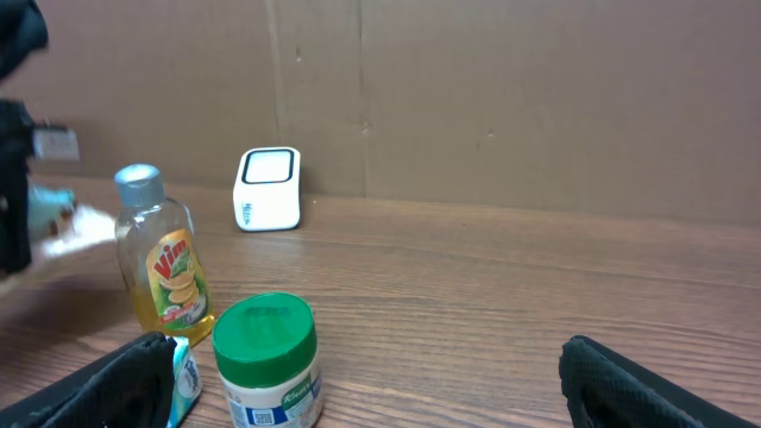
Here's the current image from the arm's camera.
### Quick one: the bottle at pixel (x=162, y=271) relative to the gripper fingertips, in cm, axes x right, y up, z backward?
(-17.3, -1.3, -21.4)

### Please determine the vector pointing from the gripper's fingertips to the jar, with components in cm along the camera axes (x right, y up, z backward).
(-7.1, -4.3, -15.2)

